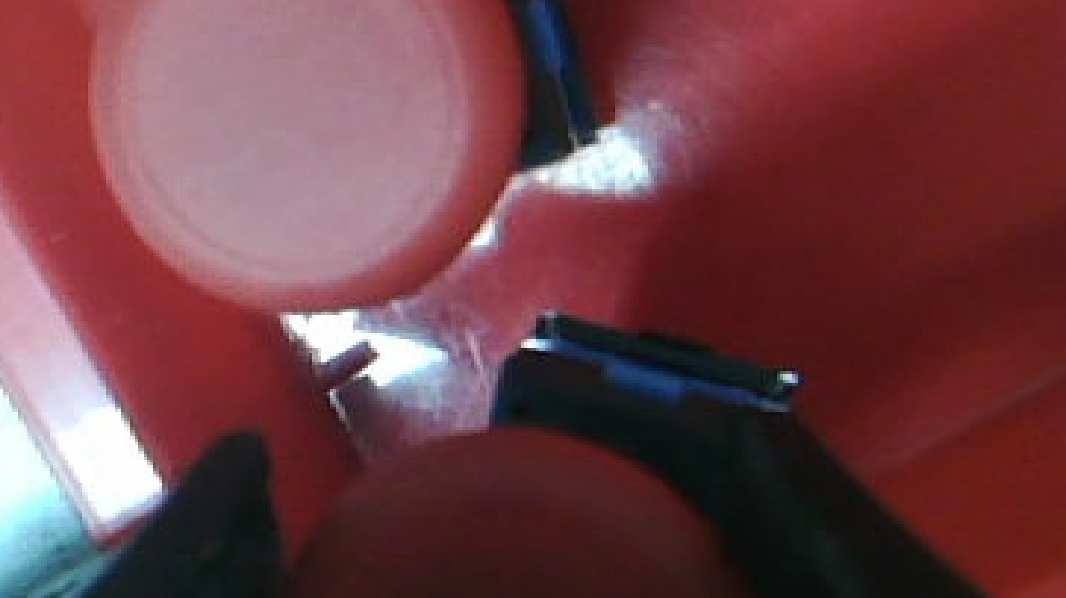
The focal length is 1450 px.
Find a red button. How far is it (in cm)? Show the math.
Location: (310, 66)
Opposite edges: (92, 92), (522, 92)
Span in pixels = 522 - 92 = 430 px
Actual span ~ 3.8 cm
Depth = focal length * actual span / span in pixels = 1450 * 3.8 / 430 = 12.8 cm
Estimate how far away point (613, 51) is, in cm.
19.6
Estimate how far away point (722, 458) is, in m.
0.11
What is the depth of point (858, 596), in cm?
8.4
